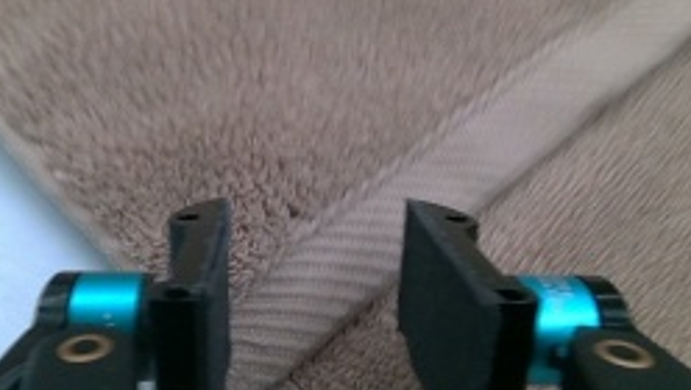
camera to the spot at pixel column 363, row 157 distance pls
Report lengths in millimetres. Digits only.
Answer:
126
What's the additional depth of the spot at pixel column 274, row 76 compared with the spot at pixel column 280, row 229, in millimetres? Digits only.
Answer:
30
What depth does the camera see the spot at pixel column 352, row 388 at, in millimetres? Digits only.
Answer:
103
